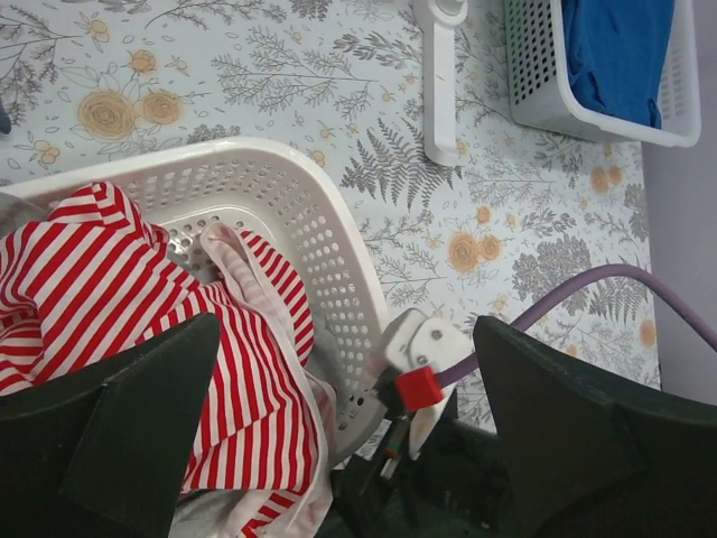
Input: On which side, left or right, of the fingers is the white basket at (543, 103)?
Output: right
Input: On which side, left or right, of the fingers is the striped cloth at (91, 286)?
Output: left
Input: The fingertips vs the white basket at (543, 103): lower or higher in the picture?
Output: lower
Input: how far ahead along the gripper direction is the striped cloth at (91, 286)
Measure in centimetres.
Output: 6.9 centimetres
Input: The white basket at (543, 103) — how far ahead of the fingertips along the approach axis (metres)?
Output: 0.368 metres
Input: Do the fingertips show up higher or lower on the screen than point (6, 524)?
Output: higher
